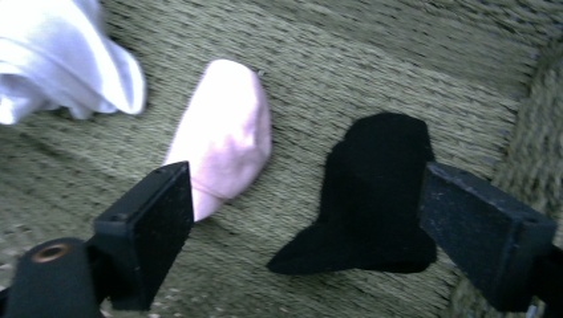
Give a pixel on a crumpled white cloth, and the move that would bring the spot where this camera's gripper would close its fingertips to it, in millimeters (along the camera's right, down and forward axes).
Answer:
[60,60], offset (-141, -66, 60)

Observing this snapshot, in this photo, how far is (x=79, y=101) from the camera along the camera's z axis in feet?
0.64

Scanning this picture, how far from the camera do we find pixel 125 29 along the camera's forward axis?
0.23 m

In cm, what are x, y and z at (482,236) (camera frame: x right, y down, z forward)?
(5.0, 1.9, 7.1)

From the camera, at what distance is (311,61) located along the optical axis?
0.728 ft

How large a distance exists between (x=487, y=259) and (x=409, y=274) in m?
0.14

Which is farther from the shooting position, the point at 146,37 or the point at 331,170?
the point at 146,37

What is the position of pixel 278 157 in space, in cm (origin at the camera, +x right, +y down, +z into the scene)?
(-0.2, -0.1, 21.4)

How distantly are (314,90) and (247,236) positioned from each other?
0.12 meters

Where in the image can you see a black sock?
(375, 192)

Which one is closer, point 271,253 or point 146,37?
point 271,253

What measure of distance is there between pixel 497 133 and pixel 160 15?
0.905ft

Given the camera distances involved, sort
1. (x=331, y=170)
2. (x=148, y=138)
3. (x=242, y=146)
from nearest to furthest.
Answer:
1. (x=242, y=146)
2. (x=331, y=170)
3. (x=148, y=138)

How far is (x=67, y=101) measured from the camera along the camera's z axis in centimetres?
19.0

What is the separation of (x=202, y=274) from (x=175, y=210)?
0.14 metres

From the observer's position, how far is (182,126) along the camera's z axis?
0.571ft

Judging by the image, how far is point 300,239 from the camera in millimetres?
194

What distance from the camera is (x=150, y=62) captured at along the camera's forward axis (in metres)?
0.23

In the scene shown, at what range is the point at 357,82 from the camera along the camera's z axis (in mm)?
218

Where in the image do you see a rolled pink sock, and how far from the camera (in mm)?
(229, 133), 175 mm
